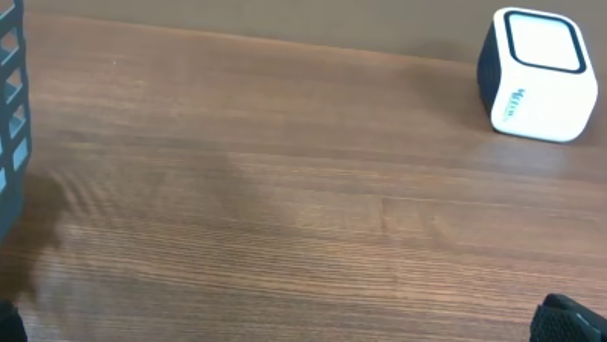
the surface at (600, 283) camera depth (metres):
0.340
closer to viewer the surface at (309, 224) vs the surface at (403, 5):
surface at (309, 224)
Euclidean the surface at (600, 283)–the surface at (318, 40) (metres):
0.393
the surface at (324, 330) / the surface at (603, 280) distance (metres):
0.200
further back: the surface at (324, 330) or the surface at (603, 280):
surface at (603, 280)
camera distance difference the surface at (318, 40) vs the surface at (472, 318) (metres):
0.298
